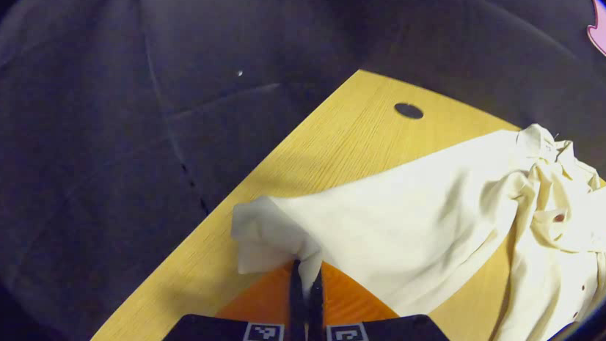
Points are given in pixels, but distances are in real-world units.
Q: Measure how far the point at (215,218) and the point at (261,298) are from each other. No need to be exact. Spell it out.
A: Fourteen centimetres
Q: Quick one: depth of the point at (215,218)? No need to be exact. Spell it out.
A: Twenty-two centimetres
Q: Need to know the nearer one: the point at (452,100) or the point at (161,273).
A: The point at (161,273)
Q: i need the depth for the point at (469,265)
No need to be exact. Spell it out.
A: Sixteen centimetres
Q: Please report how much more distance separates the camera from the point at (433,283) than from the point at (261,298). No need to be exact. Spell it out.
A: Six centimetres
